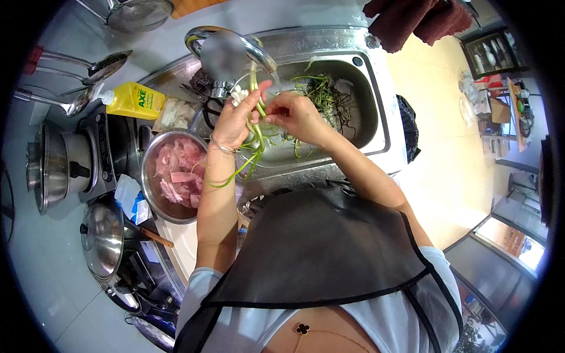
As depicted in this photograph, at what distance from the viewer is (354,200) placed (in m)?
0.302

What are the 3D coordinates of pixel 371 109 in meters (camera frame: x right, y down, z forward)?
(0.312, -0.236, 0.505)

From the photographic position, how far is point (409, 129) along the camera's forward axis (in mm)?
806

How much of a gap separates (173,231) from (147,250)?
150mm

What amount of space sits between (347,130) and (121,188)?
33.52 inches

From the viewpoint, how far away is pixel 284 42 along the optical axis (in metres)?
0.433

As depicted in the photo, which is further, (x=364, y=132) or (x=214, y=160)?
(x=364, y=132)

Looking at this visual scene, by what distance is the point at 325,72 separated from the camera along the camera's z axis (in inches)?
22.37

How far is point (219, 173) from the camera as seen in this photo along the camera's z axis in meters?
0.303

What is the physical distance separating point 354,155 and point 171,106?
513mm

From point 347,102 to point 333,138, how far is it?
18.14 inches

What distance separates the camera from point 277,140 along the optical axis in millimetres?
650

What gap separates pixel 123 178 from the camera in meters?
0.468

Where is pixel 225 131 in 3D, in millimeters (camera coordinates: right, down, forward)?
(-84, -80, 277)

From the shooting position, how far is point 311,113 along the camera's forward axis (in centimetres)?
25.5

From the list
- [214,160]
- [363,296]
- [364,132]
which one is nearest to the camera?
[363,296]

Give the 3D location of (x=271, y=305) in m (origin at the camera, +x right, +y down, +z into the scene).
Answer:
(-0.006, 0.133, 0.160)

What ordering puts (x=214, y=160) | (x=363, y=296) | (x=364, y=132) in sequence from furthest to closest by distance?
(x=364, y=132)
(x=214, y=160)
(x=363, y=296)

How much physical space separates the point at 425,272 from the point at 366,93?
0.554m

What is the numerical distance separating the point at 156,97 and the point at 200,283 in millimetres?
515

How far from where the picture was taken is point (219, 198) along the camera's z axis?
12.06 inches

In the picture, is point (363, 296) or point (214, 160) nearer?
point (363, 296)
